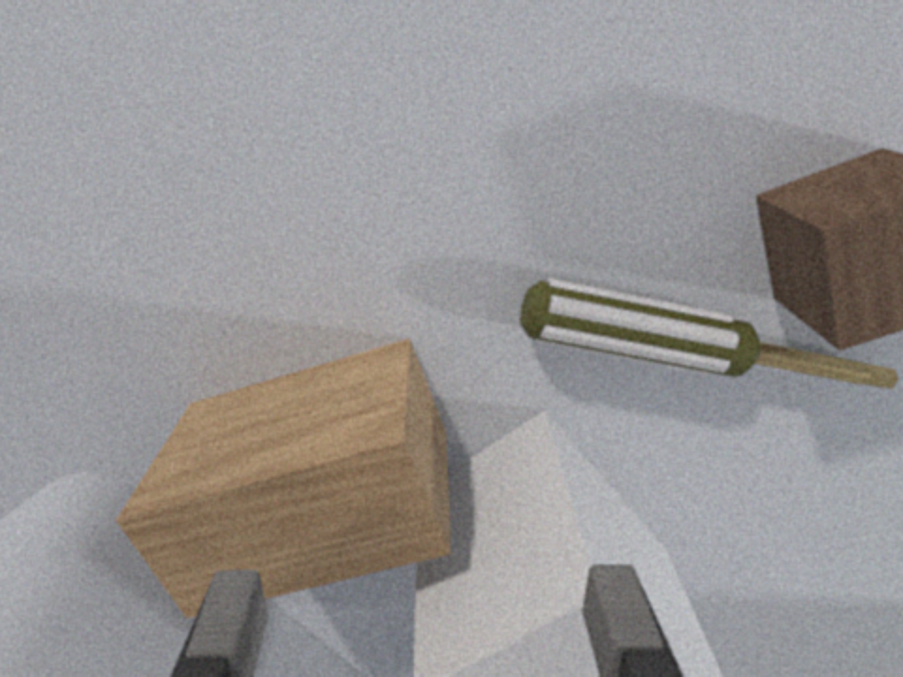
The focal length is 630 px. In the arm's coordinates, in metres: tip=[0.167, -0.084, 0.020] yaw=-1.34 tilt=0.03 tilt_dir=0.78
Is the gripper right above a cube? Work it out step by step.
Cube: at (875, 245)
Where the gripper would land: (426, 502)
Gap right in the image ≈ 0.111 m
Gap up in the image ≈ 0.062 m
Image right, in the arm's axes = (cos(yaw), sin(yaw)) = (cos(-1.34), sin(-1.34)) = (0.229, -0.973)
Image up, in the arm's axes = (-sin(yaw), cos(yaw)) = (0.973, 0.229)
Move = gap right * image right + gap up * image up = 0.111 * (0.229, -0.973) + 0.062 * (0.973, 0.229) = (0.086, -0.094) m
New position = tip + move = (0.167, -0.084) + (0.086, -0.094) = (0.253, -0.178) m
Distance to move = sqrt(0.086^2 + (-0.094)^2) = 0.127 m
Lined up (within 0.02 m)? 0.127 >= 0.02, so no
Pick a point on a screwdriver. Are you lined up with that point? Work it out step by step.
Screwdriver: at (672, 335)
Where the gripper would land: (426, 502)
Gap right in the image ≈ 0.073 m
Gap up in the image ≈ 0.029 m
Image right, in the arm's axes = (cos(yaw), sin(yaw)) = (cos(-1.34), sin(-1.34)) = (0.229, -0.973)
Image up, in the arm's axes = (-sin(yaw), cos(yaw)) = (0.973, 0.229)
Move = gap right * image right + gap up * image up = 0.073 * (0.229, -0.973) + 0.029 * (0.973, 0.229) = (0.045, -0.064) m
New position = tip + move = (0.167, -0.084) + (0.045, -0.064) = (0.212, -0.148) m
Distance to move = sqrt(0.045^2 + (-0.064)^2) = 0.078 m
Lined up (within 0.02 m)? 0.078 >= 0.02, so no
